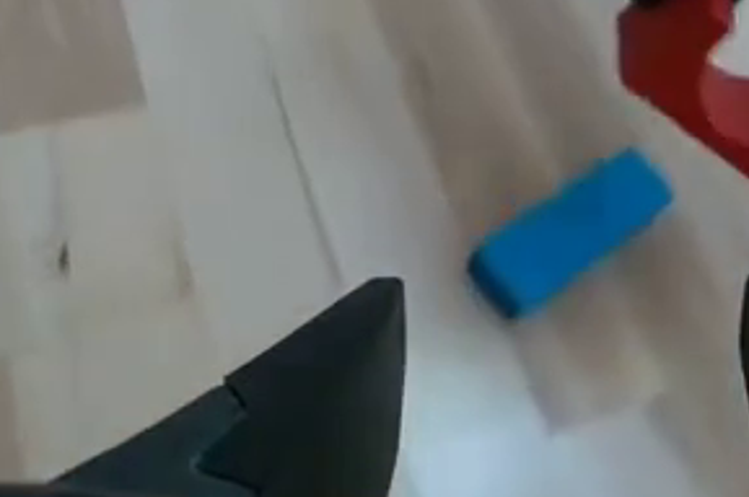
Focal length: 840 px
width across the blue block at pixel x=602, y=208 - 2.6 centimeters.
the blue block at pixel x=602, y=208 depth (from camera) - 28.7 centimeters.
